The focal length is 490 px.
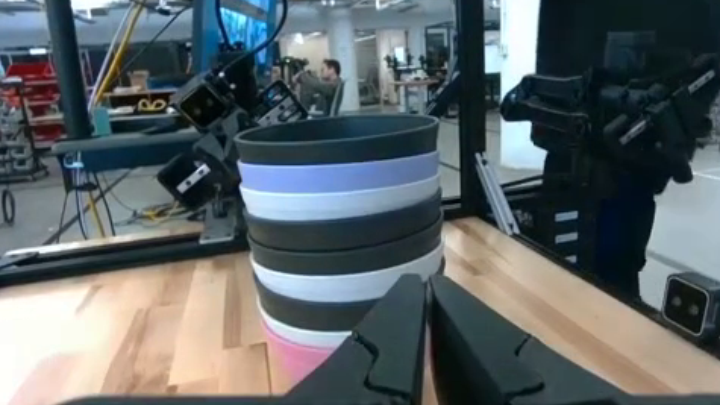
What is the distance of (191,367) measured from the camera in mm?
375

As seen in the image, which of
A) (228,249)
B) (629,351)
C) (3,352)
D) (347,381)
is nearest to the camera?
(347,381)

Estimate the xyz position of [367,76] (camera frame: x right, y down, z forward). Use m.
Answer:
(0.068, -1.078, 4.231)

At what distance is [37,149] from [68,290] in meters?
4.473

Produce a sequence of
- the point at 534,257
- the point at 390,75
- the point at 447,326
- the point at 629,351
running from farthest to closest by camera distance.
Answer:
1. the point at 390,75
2. the point at 534,257
3. the point at 629,351
4. the point at 447,326

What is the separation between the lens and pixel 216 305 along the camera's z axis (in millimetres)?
458

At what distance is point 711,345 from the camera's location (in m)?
0.354

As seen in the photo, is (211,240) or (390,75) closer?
(211,240)

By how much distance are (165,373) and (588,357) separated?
31.5cm

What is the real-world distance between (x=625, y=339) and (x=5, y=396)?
0.463 meters

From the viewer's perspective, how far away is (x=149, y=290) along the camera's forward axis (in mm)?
494

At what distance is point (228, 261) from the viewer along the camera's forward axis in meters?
0.541

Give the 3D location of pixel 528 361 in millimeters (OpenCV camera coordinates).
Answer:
(23, 21, 65)

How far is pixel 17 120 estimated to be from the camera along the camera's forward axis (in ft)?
13.510

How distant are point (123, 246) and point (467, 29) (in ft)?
1.796

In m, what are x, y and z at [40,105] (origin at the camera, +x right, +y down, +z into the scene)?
(-2.653, -0.804, 4.164)

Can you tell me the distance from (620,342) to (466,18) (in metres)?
0.508

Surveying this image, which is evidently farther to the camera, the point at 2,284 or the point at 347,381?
the point at 2,284

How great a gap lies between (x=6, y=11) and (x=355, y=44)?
2.760 meters

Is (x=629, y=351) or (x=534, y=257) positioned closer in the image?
(x=629, y=351)

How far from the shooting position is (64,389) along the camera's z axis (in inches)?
14.25

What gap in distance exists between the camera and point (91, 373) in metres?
0.377

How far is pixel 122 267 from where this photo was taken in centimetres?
54.7
